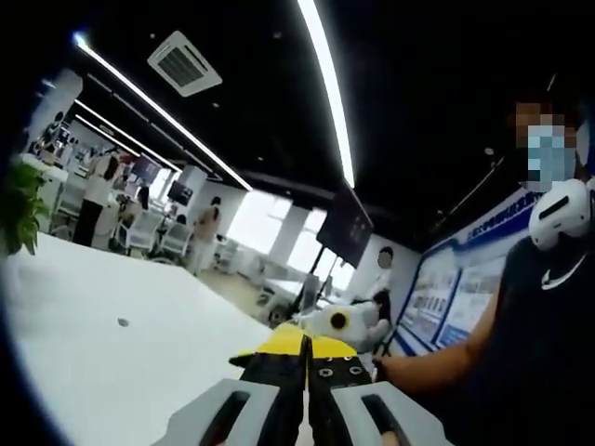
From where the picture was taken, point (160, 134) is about 3.53 m away.
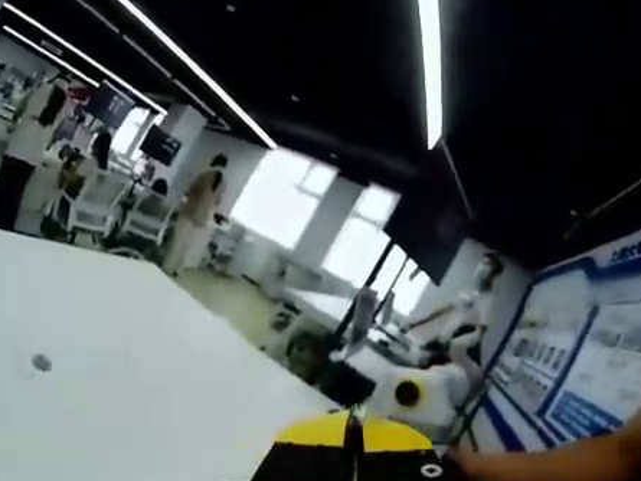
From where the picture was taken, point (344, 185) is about 4.93 m away.
